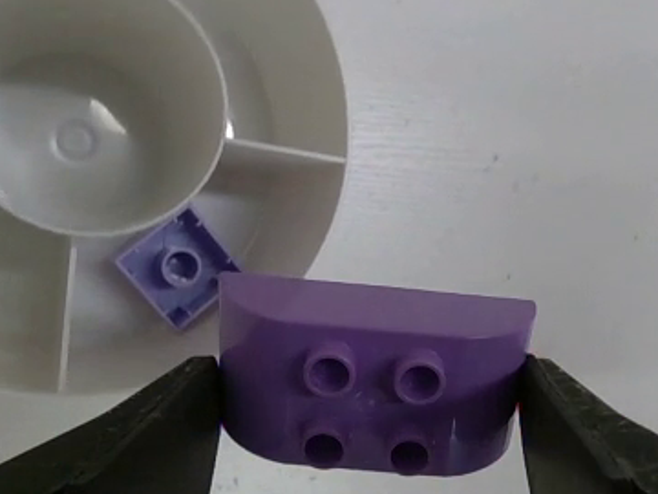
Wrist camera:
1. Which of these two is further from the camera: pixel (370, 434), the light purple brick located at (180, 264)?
light purple brick located at (180, 264)
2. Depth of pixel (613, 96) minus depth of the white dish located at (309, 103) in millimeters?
150
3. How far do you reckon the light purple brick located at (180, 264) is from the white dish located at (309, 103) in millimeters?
69
